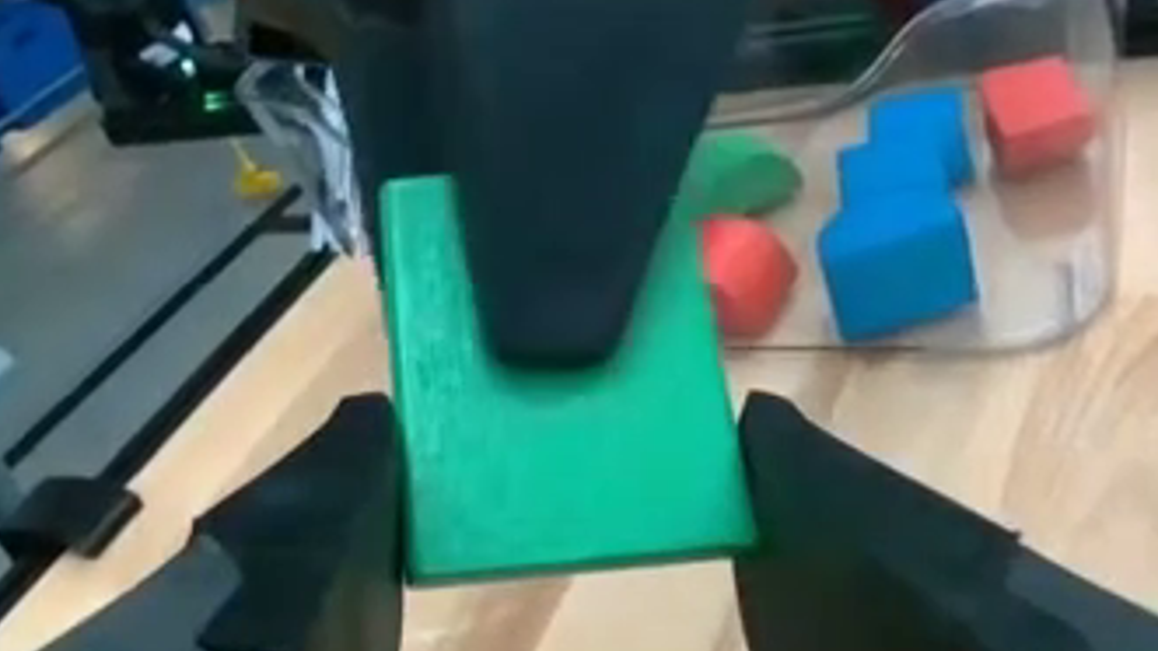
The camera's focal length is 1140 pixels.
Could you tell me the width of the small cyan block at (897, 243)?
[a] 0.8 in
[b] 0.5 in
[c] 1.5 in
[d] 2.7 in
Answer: c
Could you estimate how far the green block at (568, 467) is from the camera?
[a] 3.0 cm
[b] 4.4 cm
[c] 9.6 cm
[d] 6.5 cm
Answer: c
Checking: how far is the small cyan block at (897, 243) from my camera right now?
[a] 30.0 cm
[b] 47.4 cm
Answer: a
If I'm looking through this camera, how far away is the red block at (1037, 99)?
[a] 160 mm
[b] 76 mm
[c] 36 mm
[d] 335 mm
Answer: d
